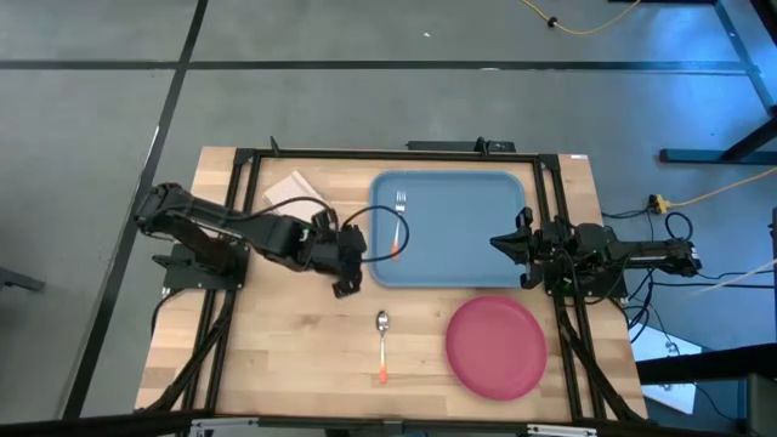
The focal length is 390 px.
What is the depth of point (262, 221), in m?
0.637
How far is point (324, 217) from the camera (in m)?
0.792
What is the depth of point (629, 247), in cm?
87.0
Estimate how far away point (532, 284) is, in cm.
81.6
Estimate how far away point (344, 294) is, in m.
0.766
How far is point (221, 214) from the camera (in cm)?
63.7
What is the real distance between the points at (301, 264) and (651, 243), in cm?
77.5
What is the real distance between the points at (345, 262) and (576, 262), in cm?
53.0
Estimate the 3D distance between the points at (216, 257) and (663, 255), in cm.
101.5
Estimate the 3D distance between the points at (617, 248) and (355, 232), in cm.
59.0
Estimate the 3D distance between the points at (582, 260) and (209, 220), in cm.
75.7
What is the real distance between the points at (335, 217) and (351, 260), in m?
0.152
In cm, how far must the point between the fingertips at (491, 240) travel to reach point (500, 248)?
2.6
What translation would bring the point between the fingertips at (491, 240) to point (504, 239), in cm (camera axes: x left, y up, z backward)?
-3.0, 0.3, -0.1
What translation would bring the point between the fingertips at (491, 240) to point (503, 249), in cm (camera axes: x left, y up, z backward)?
-2.6, -1.9, 0.4
